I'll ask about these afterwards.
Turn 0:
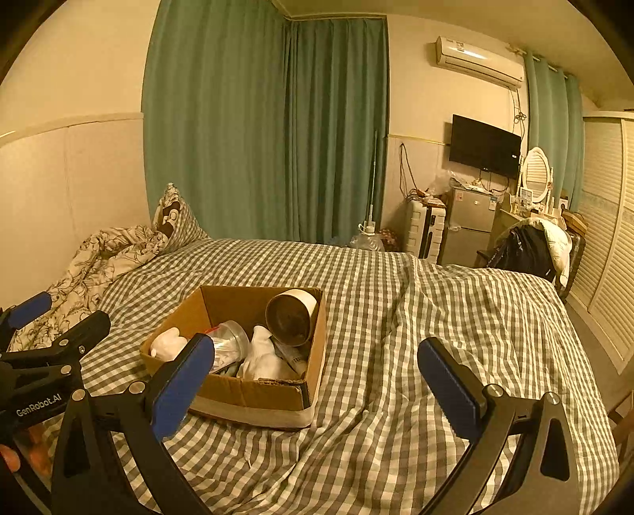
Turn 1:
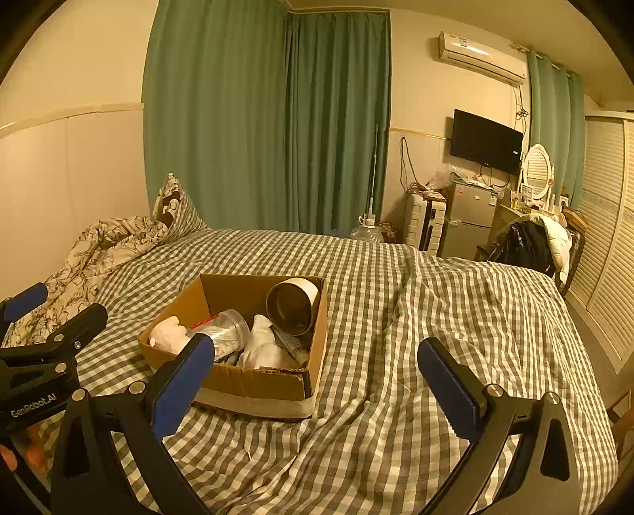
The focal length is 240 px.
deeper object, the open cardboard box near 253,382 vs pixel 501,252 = pixel 501,252
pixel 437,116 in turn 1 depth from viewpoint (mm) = 1682
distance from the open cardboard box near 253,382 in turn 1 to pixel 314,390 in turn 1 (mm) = 73
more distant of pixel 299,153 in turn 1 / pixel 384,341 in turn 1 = pixel 299,153 in turn 1
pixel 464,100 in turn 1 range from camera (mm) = 1512
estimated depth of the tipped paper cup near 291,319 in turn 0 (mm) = 400
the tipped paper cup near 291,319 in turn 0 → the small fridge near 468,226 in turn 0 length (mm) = 1796
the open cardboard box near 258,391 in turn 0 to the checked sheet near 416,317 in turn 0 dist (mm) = 311
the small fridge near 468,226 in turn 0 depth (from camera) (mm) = 1639
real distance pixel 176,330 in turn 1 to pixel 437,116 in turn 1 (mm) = 2365
